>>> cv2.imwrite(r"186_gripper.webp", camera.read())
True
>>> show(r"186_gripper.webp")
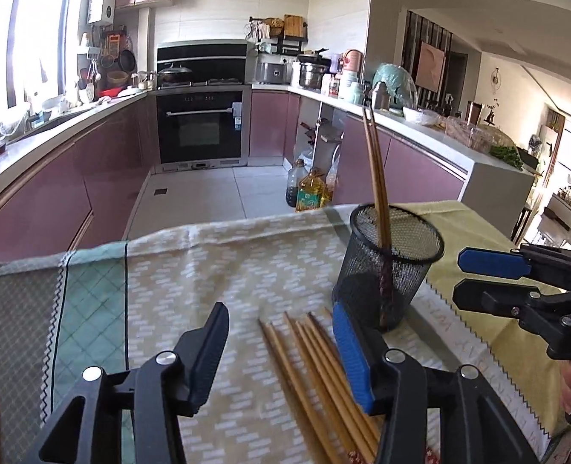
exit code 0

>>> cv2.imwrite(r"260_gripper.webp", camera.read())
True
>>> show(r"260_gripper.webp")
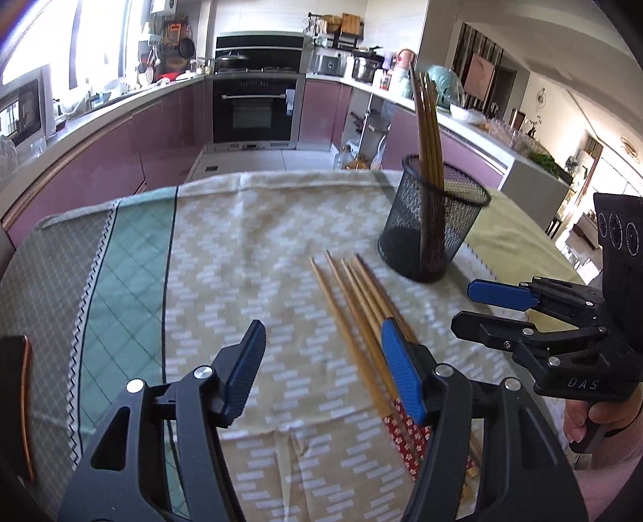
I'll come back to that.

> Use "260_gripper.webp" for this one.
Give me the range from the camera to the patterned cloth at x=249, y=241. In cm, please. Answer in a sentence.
The patterned cloth at x=249, y=241 appears at a camera distance of 22.7 centimeters.
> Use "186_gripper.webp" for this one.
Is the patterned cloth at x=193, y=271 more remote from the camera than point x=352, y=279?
Yep
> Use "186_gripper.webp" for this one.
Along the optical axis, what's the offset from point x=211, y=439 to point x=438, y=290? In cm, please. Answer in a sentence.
Subtracting the depth of point x=211, y=439 from that of point x=438, y=290 gives 14.5 centimeters.
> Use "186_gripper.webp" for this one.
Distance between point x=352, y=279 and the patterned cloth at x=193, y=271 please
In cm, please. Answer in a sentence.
Going straight from point x=352, y=279 to the patterned cloth at x=193, y=271 covers 16.1 centimeters.
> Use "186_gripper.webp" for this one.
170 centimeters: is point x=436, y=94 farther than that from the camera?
Yep
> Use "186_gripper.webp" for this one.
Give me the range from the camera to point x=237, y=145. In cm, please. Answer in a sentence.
Point x=237, y=145 appears at a camera distance of 226.4 centimeters.
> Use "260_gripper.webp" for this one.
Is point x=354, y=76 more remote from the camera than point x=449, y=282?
Yep
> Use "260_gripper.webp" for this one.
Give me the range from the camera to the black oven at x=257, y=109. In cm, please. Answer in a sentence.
The picture puts the black oven at x=257, y=109 at a depth of 186.4 centimeters.
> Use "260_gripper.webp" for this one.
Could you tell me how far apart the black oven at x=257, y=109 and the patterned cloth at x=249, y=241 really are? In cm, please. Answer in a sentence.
The distance from the black oven at x=257, y=109 to the patterned cloth at x=249, y=241 is 217.4 centimeters.
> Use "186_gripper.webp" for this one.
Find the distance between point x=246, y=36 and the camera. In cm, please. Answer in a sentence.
Measured from the camera, point x=246, y=36 is 206.8 centimeters away.
